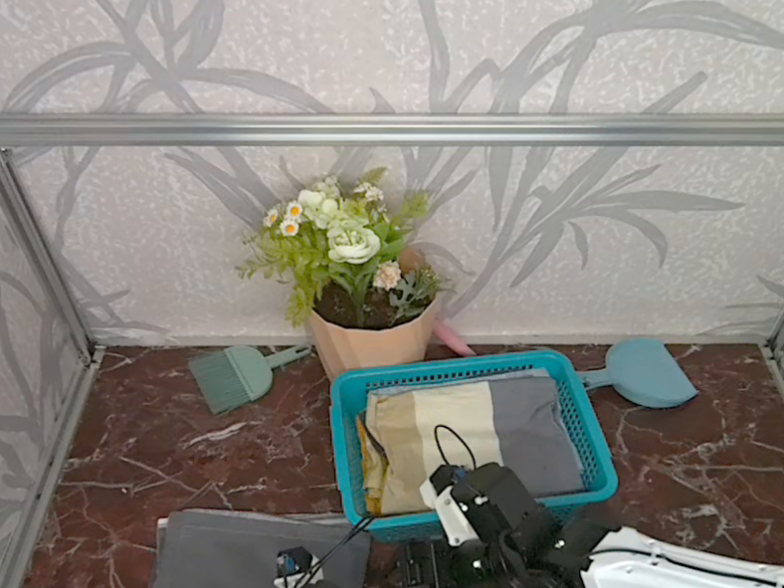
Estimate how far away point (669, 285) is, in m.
1.20
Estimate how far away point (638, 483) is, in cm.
105.7
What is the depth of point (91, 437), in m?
1.11
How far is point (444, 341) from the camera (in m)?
1.22
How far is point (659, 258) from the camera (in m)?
1.16
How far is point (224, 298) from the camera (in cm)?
121.1
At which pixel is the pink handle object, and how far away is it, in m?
(443, 330), 1.235 m
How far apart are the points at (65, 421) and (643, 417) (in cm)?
92.7
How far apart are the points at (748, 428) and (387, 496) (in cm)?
58.5
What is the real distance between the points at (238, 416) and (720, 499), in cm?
72.5
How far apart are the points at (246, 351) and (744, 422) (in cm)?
80.3
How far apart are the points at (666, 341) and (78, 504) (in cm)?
96.0
